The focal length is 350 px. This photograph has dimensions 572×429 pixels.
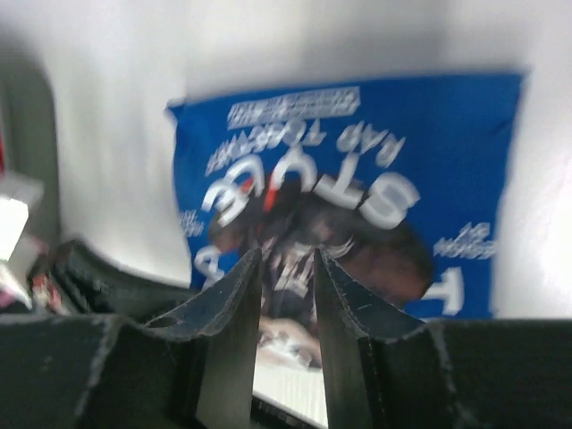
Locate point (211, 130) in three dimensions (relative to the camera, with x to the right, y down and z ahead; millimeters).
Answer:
(-59, -65, 265)

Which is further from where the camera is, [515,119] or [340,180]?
[340,180]

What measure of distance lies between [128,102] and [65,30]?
119 mm

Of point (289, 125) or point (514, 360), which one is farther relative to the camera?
point (289, 125)

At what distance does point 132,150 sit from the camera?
0.374 metres

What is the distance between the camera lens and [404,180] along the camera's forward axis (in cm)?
21.2

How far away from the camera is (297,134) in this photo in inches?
9.08

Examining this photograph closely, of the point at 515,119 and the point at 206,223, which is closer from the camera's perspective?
the point at 515,119

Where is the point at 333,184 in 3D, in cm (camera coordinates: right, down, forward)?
(2.9, -2.0, 23.1)

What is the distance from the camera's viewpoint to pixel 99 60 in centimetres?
36.7

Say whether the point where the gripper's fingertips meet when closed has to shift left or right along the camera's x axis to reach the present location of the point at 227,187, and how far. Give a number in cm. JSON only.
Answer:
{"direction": "left", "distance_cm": 4.6}

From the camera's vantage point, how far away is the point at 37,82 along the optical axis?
0.423 metres

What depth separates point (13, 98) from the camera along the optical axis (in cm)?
43.5

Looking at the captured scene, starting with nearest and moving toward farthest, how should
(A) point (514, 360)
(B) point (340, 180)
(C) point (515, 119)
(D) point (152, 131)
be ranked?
(A) point (514, 360), (C) point (515, 119), (B) point (340, 180), (D) point (152, 131)

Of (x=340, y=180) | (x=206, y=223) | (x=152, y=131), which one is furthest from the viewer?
(x=152, y=131)

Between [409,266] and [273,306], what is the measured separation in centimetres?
11.2

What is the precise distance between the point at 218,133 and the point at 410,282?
6.76 inches

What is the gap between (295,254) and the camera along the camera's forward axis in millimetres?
259

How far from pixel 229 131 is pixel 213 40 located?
97mm

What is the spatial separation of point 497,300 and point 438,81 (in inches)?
5.55

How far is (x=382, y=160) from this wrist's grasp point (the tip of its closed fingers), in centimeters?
10.1

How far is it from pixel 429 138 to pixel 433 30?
7.0 centimetres

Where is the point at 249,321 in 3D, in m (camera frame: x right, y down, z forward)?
(-0.012, 0.031, 0.102)

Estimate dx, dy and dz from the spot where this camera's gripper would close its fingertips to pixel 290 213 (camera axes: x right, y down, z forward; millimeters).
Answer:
(2, -18, 100)

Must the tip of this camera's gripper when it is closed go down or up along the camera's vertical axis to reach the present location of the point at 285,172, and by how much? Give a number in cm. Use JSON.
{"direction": "up", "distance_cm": 4.6}

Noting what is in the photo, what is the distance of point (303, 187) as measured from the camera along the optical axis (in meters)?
0.239

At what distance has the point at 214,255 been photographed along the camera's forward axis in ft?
0.977
